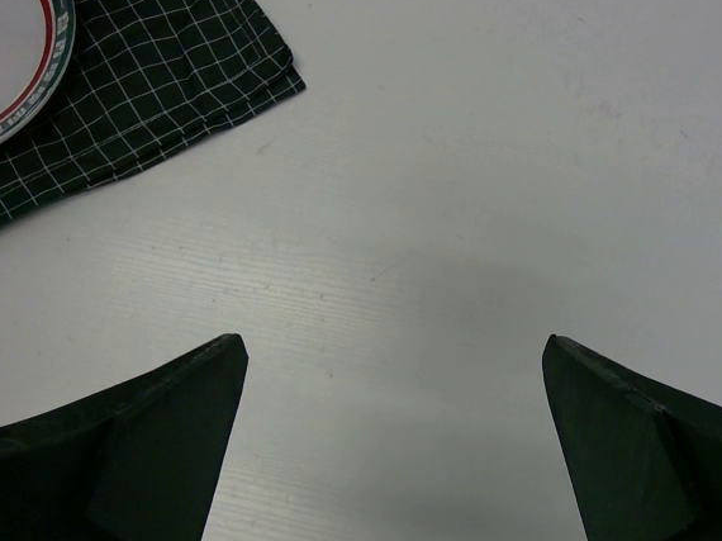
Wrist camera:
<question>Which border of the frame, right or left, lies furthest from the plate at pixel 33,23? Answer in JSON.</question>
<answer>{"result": "right"}</answer>
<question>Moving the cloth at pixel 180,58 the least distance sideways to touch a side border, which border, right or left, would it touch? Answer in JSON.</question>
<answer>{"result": "left"}</answer>
